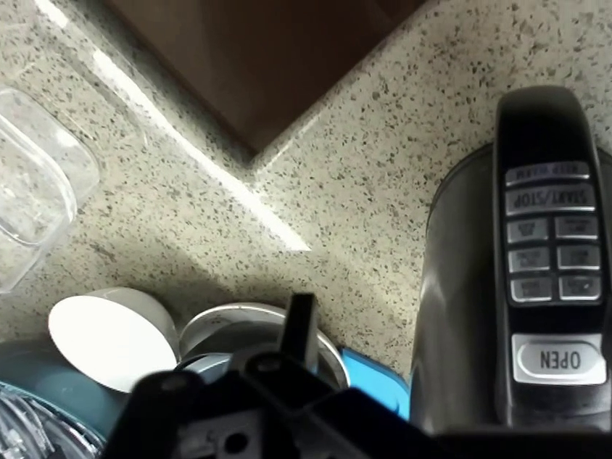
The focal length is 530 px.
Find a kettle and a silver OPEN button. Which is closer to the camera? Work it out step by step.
Kettle: at (455, 290), depth ≈ 28.5 cm
Silver OPEN button: at (560, 360), depth ≈ 17.9 cm
Compare the depths: 17.9 < 28.5
Closer: silver OPEN button
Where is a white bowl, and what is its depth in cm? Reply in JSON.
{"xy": [112, 338], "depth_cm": 49.7}
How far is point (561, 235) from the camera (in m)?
0.179
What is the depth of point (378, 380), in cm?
52.8
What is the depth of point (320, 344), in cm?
49.3
